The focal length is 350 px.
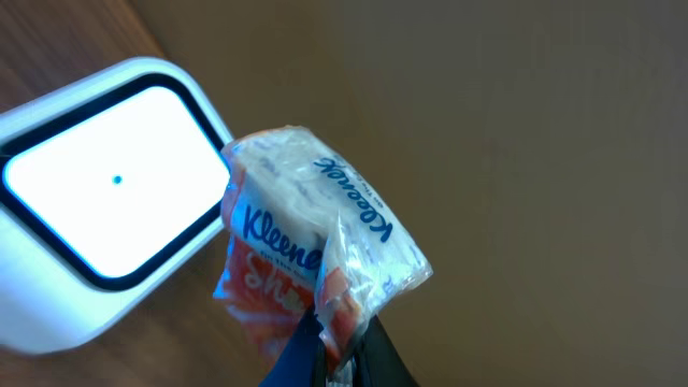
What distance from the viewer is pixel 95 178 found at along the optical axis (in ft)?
0.470

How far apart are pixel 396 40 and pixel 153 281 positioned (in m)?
0.182

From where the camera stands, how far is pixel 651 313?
257 millimetres

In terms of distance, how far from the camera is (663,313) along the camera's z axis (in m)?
0.253

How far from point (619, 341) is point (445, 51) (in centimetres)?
27.8

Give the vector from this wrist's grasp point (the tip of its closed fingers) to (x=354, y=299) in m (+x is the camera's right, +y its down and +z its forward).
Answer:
(0.003, -0.012, -0.020)

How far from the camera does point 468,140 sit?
0.225 metres

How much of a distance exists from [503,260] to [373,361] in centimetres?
24.7

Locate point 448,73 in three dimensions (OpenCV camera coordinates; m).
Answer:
(0.064, -0.070, 0.205)

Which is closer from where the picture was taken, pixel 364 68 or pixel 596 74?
pixel 596 74

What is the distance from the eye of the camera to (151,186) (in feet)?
0.519

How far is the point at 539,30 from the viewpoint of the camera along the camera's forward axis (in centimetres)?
17.7

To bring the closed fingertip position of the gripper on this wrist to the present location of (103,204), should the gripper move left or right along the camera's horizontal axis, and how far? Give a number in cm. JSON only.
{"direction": "left", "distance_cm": 9.9}

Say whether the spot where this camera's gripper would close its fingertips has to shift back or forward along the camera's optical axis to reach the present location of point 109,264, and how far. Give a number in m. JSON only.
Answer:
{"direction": "forward", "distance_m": 0.052}

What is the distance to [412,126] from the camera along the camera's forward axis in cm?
23.3

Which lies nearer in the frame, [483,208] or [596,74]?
[596,74]

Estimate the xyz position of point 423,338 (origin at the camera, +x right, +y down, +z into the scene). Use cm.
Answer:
(8.9, 15.8, 37.7)

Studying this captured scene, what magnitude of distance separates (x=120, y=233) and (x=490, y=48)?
20.5cm

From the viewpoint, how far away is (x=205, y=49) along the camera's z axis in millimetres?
251

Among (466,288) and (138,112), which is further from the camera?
(466,288)

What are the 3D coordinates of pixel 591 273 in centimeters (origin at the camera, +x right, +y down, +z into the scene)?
(18.4, 6.0, 25.4)

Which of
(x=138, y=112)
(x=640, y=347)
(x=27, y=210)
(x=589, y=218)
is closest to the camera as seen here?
(x=27, y=210)

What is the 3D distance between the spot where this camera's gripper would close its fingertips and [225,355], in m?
0.209

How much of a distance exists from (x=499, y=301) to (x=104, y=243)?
29.6cm

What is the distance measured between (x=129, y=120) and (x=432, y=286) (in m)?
0.272

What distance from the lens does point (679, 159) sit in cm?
19.0

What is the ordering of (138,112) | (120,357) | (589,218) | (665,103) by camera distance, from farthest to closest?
(589,218), (120,357), (665,103), (138,112)
